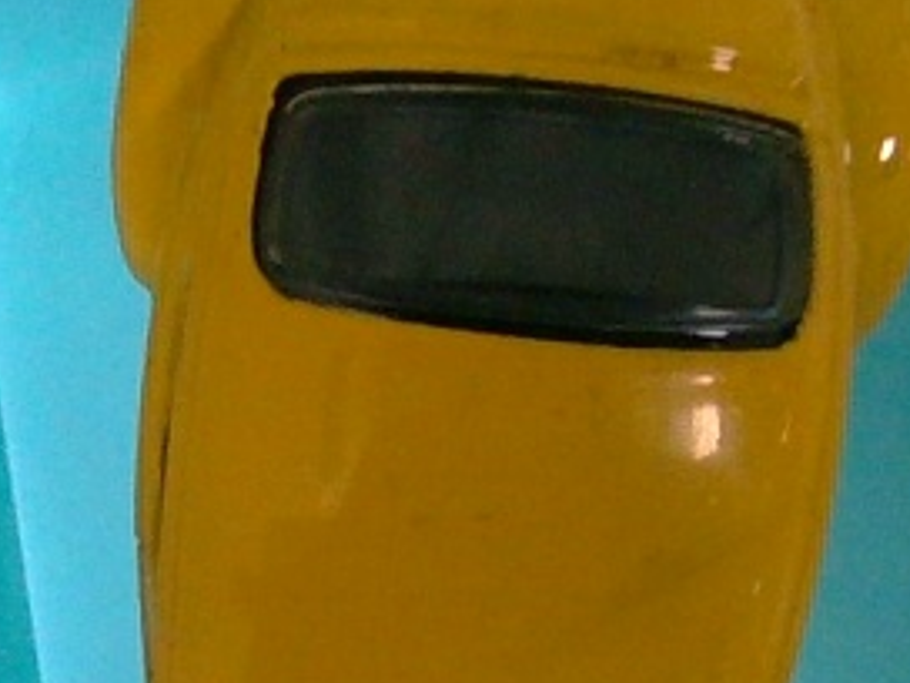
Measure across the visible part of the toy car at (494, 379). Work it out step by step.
Physical size ≈ 3.6 cm
Edge pixels: (147, 355), (845, 404)
Size in the image = √((845 − 147)² + (404 − 355)²) = 700 px
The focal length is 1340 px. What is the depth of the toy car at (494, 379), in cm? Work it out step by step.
Distance = focal length × physical size ÷ size in the image = 1340 × 3.6 ÷ 700 = 6.9 cm
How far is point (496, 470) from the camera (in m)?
0.068
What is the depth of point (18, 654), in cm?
26.3
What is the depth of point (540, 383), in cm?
6.7
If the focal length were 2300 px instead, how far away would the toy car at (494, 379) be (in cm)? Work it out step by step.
Distance = focal length × physical size ÷ size in the image = 2300 × 3.6 ÷ 700 = 11.8 cm
